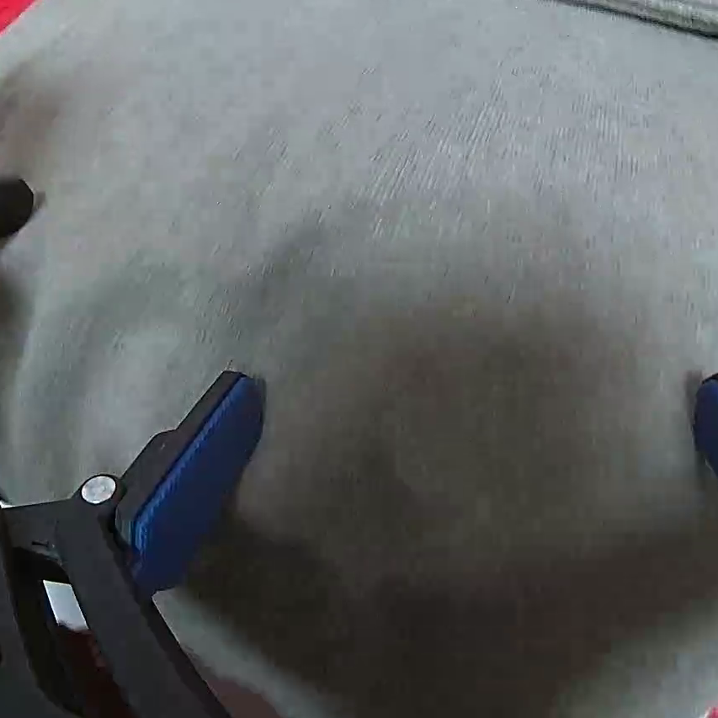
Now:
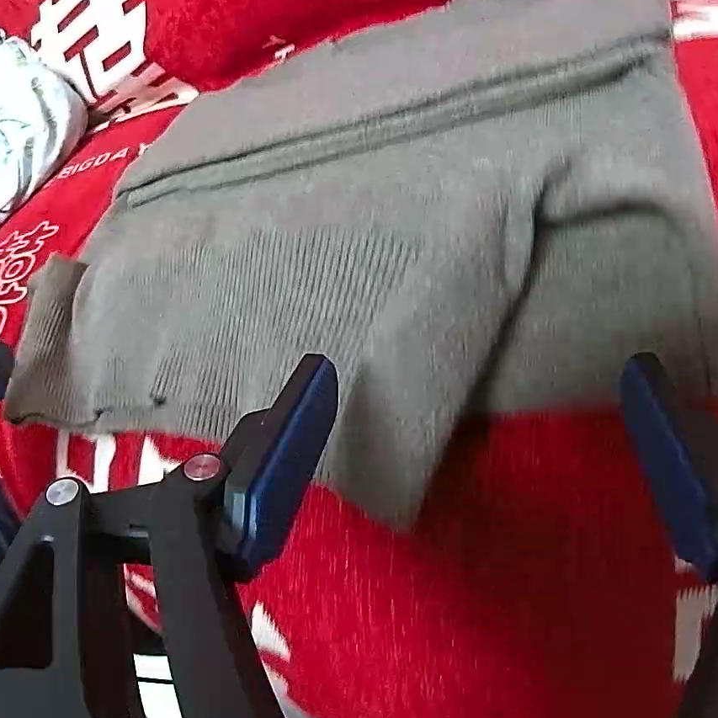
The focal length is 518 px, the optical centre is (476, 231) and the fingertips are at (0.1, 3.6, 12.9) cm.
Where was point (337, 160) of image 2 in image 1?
out of view
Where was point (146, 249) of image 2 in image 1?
[145, 1]
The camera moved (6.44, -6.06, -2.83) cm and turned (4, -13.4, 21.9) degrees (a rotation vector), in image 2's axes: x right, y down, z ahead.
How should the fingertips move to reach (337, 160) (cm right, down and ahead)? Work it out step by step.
Same point in image 1: out of view, so can't triangulate
Estimated depth: about 27.8 cm
Right of the camera: about -7.7 cm
Down from the camera: about -3.9 cm
From the fingertips = (right, down, depth) - fingertips = (-7.7, -3.9, 27.8) - (0.1, 3.6, 12.9) = (-7.8, -7.5, 14.9) cm
Would closing now pinch that exact spot? no
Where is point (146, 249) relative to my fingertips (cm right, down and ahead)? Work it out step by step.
Same point in image 1: (145, 1)
Lens distortion: too large to triangulate
Estimated depth: about 26.5 cm
Right of the camera: about -19.8 cm
Down from the camera: about 1.1 cm
From the fingertips = (right, down, depth) - fingertips = (-19.8, 1.1, 26.5) - (0.1, 3.6, 12.9) = (-19.9, -2.5, 13.6) cm
Would closing now pinch that exact spot? no
